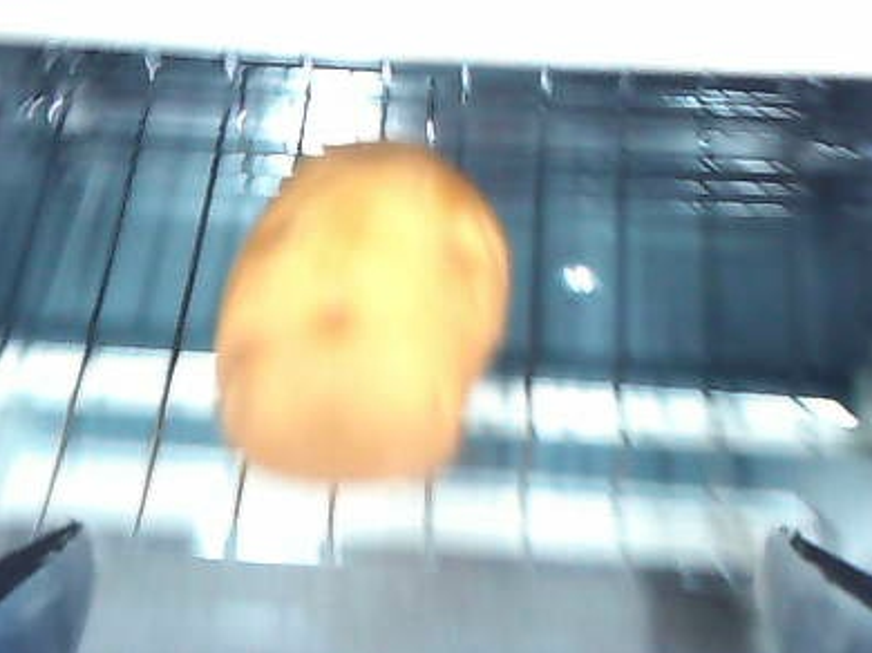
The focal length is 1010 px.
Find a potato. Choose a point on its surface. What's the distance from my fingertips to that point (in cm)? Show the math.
Where the fingertips would meet: at (450, 596), depth ≈ 12.3 cm
Potato: at (361, 311), depth ≈ 20.5 cm
Ahead = object depth − fingertip depth = 20.5 − 12.3 = 8.2 cm
Right of the fingertips ≈ -1.8 cm
Down from the fingertips ≈ -3.8 cm
Total distance = √(ahead² + right² + down²) = √(8.2² + (-1.8)² + (-3.8)²) = 9.2 cm
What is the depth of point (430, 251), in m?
0.212
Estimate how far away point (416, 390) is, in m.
0.206
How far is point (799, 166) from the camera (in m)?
0.313
